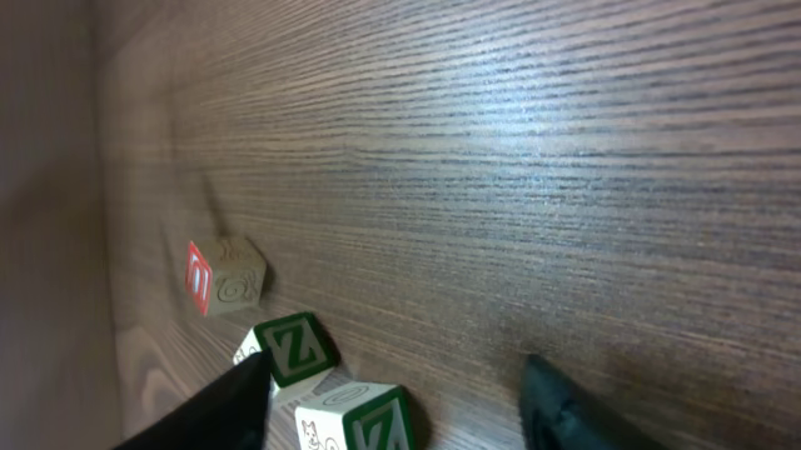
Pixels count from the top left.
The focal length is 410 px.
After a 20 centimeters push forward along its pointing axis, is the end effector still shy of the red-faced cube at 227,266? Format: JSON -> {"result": false}
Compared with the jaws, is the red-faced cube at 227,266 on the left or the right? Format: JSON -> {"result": "left"}
